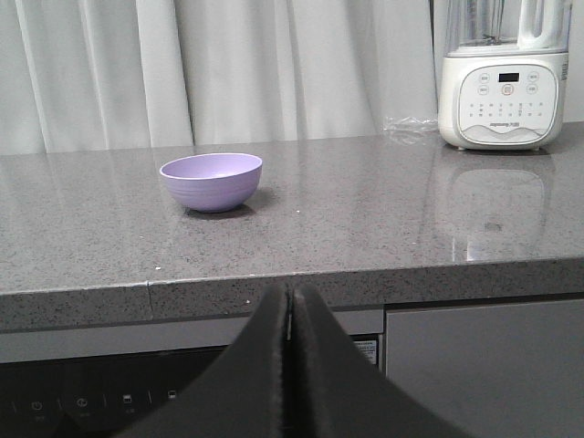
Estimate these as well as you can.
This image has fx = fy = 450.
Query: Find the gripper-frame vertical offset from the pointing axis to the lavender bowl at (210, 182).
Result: Down: 9.8 centimetres
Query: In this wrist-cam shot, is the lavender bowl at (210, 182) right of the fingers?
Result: No
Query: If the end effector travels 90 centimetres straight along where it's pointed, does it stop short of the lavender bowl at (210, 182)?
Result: No
